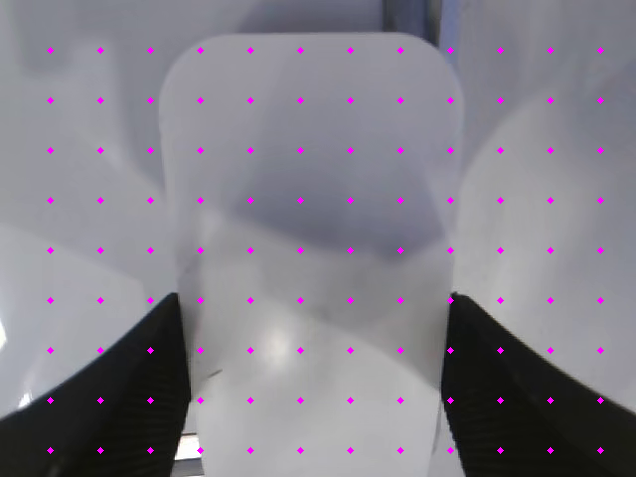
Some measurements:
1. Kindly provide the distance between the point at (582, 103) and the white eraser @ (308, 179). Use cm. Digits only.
9.3
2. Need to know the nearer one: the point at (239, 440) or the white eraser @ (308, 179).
white eraser @ (308, 179)
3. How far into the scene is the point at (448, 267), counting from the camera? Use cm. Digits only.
11.0
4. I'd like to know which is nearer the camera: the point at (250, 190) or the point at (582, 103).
point at (250, 190)
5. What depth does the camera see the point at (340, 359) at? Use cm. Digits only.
11.6
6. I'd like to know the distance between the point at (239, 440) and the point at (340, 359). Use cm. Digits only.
3.5
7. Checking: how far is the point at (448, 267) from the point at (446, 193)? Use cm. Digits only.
1.7
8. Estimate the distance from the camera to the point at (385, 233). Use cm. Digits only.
10.7
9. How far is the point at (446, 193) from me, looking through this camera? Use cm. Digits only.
10.5
